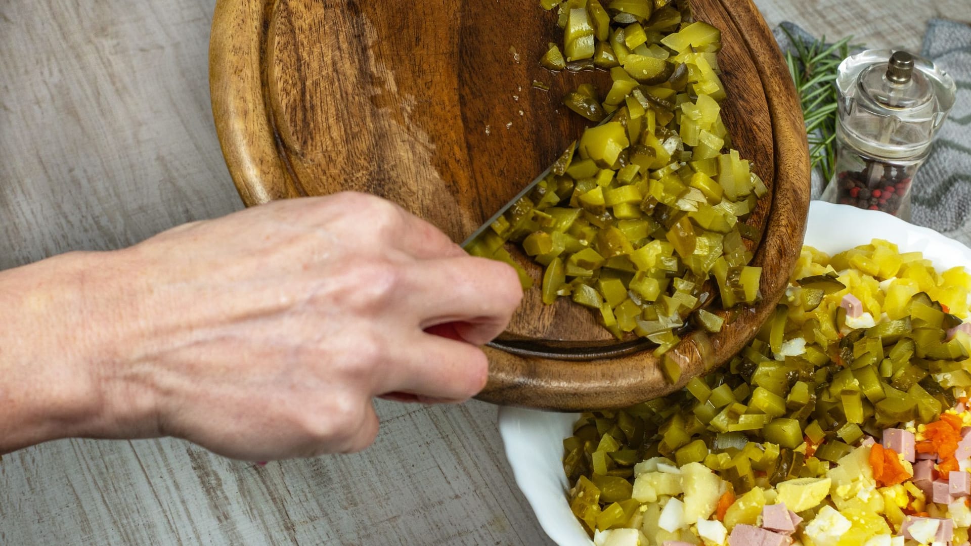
Q1. Now determine: the metal knife at (517,199) or the rosemary sprig at (818,94), which is farther from the camera?
A1. The rosemary sprig is further away.

Q2. At what distance from the camera does the pepper grinder at (885,127) appear? Give it in inches.
A2. Estimated at 31.7 inches.

Q3. How wide should I open the fingers to get around the pepper grinder at (885,127)? Give it in inches.
A3. Roughly 2.4 inches.

